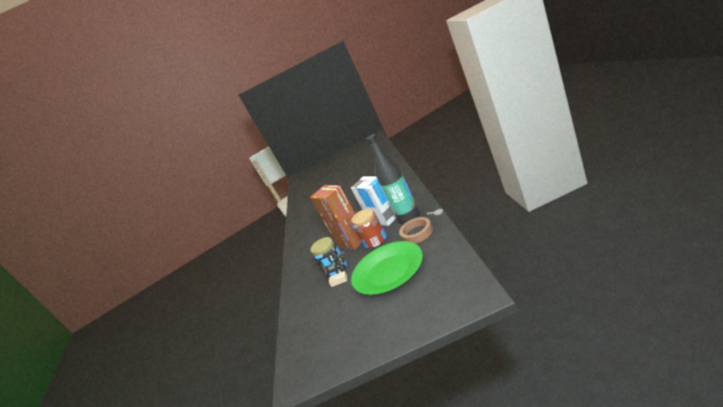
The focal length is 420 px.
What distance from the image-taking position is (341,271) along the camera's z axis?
125.2 cm

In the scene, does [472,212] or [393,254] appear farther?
[472,212]

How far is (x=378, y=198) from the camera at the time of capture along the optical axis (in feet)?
4.392

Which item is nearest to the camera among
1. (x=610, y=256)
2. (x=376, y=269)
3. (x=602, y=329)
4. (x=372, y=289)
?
(x=372, y=289)

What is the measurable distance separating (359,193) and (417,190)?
23.9 centimetres

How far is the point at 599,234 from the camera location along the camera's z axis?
205.9 centimetres

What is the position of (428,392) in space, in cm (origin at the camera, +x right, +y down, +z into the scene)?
(27.7, 78.5, 174.2)

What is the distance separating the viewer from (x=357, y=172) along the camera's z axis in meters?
1.907

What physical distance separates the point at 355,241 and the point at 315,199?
0.614 ft

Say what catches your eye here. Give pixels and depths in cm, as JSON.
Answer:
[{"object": "box", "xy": [374, 199], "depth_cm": 133.3}, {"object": "jar", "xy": [369, 228], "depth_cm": 126.5}, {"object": "plate", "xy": [386, 267], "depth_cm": 117.3}]

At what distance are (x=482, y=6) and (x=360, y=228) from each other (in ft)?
4.978

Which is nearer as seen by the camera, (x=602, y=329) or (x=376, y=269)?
(x=376, y=269)

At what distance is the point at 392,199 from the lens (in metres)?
1.292

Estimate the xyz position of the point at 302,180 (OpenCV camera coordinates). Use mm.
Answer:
(-302, -119, 2156)

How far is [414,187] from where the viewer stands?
5.002 ft

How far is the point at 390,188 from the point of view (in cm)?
127.2

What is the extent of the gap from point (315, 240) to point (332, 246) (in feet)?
0.995

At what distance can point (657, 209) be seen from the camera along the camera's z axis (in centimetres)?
203.1
